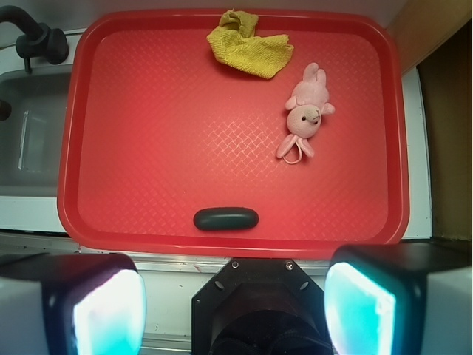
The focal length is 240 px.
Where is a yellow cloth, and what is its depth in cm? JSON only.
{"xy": [247, 48], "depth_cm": 29.4}
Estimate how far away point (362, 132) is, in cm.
30.5
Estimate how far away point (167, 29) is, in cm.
32.4
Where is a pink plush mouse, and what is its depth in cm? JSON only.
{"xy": [304, 111], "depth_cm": 28.4}
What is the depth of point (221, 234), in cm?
29.2
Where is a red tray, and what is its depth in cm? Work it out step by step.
Location: (148, 148)
Endpoints: (64, 128), (404, 137)
Apparent span = √((404 - 64)² + (137 - 128)²) = 340 px
Physical span ≈ 42.2 cm
Distance = focal length · physical span / apparent span = 240 · 42.2 / 340 = 29.8 cm
